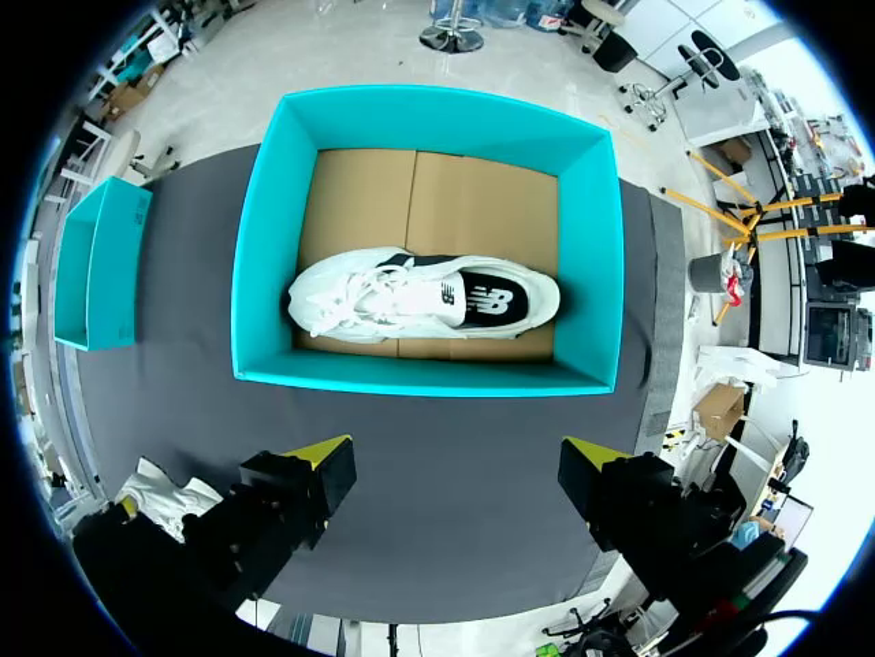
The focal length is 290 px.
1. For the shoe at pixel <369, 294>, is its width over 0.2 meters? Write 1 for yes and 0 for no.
0
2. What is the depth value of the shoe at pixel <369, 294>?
The depth is 0.265 meters.
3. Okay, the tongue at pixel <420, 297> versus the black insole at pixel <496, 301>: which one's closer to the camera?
The tongue.
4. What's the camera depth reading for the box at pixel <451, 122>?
It's 0.263 meters away.
